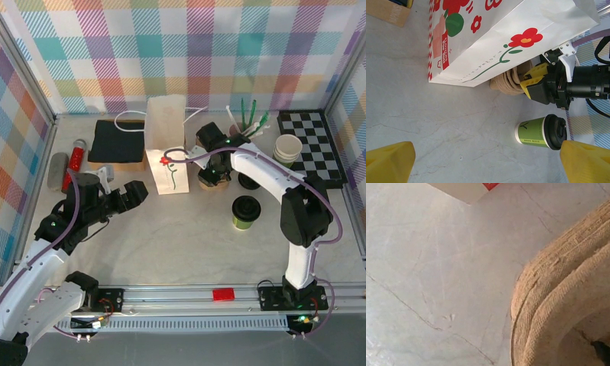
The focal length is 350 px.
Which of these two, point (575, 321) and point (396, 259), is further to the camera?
point (396, 259)

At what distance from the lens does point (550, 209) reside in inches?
7.35

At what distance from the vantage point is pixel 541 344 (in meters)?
0.090

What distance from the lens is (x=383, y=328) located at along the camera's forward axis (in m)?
0.204

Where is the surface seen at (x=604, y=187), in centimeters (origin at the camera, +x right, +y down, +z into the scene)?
(6.2, -4.7, 18.3)

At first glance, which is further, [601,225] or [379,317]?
[379,317]

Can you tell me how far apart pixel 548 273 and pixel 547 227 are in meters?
0.091

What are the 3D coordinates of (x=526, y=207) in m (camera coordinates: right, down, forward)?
(0.021, -0.036, 0.188)

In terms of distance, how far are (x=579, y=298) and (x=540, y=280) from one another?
0.018 metres

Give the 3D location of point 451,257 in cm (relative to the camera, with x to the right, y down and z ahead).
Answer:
(-1.9, -0.9, 19.5)

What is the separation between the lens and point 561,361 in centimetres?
11.1

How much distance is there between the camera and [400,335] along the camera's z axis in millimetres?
204

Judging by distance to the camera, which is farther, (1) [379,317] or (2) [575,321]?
(1) [379,317]

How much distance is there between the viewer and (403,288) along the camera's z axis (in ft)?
0.656

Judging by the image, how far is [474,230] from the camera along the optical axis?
19.2 centimetres

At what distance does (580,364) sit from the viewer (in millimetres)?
121

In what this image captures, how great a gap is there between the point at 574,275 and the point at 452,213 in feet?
0.379

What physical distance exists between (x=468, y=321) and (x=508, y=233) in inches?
2.10

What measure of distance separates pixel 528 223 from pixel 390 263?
7.6 cm

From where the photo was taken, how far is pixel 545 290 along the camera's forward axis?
96mm
